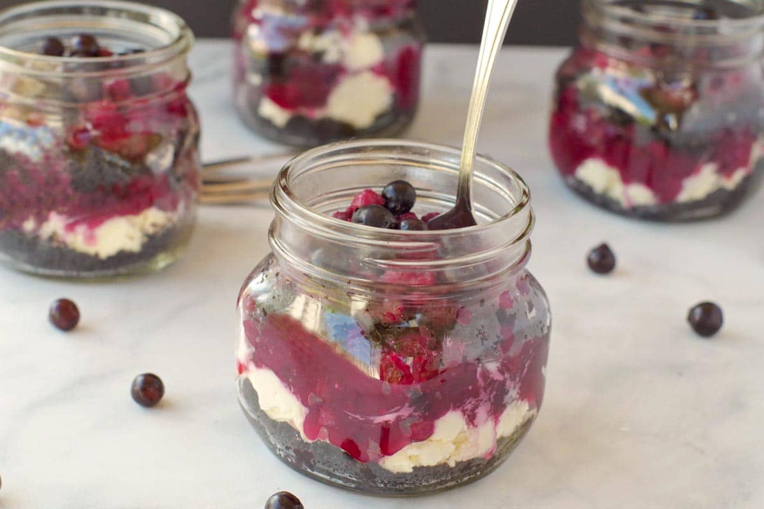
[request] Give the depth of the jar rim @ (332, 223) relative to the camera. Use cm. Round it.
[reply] 45 cm.
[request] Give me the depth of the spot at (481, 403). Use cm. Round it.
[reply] 46 cm.
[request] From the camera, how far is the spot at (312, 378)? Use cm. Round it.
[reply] 46 cm.
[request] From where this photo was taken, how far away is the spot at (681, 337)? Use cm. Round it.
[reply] 58 cm.
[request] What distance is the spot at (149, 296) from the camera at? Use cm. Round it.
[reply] 59 cm.
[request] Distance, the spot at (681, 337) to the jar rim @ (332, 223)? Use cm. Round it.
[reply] 19 cm.
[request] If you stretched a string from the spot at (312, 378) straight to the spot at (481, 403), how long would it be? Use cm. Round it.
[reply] 5 cm.
